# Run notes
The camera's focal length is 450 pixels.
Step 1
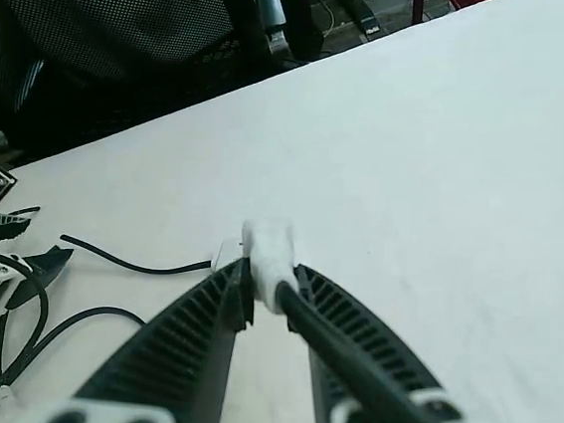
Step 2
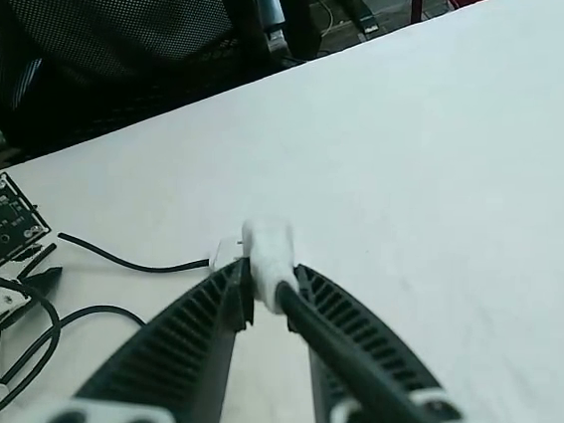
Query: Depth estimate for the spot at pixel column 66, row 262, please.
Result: About 14 inches.
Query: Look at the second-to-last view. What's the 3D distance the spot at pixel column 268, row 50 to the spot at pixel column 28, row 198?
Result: About 13 inches.
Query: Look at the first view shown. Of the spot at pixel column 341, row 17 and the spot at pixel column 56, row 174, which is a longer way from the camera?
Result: The spot at pixel column 341, row 17.
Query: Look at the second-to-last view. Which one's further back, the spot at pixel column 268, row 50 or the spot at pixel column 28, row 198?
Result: The spot at pixel column 268, row 50.
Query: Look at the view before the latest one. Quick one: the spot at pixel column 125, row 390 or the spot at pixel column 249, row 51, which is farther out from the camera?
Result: The spot at pixel column 249, row 51.
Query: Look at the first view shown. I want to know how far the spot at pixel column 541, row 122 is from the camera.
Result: About 12 inches.
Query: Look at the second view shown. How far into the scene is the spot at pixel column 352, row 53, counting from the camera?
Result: About 15 inches.
